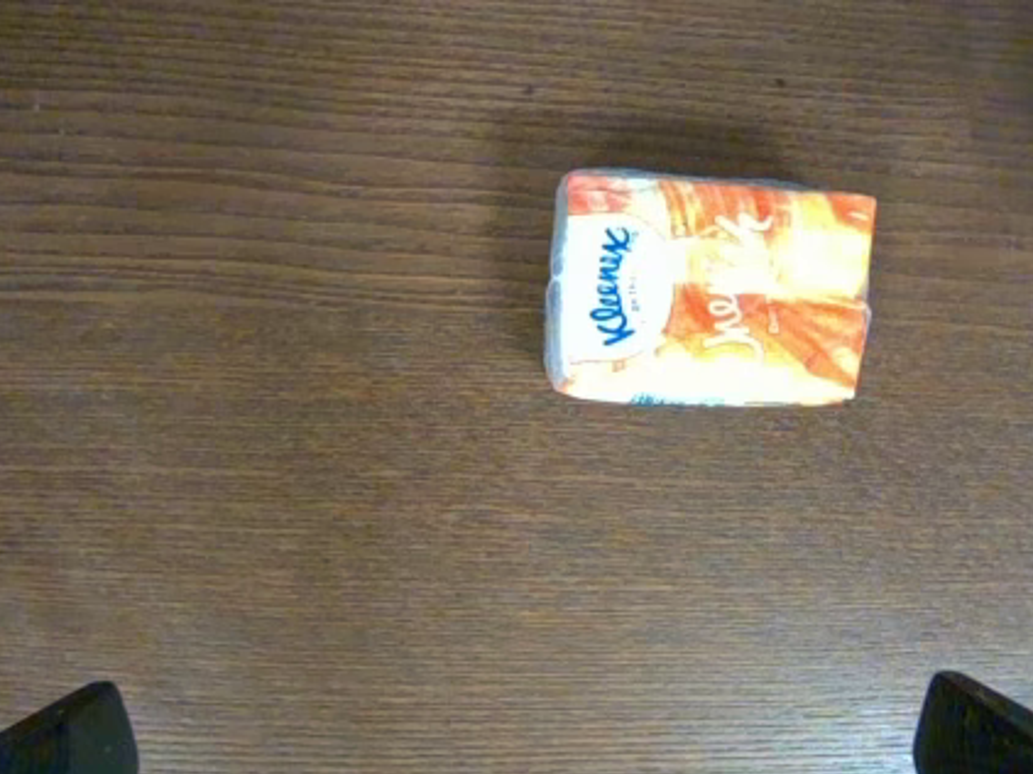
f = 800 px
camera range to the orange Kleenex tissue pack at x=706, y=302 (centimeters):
18.8
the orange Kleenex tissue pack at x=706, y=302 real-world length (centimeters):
7.7
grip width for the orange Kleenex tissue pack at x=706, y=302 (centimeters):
5.2
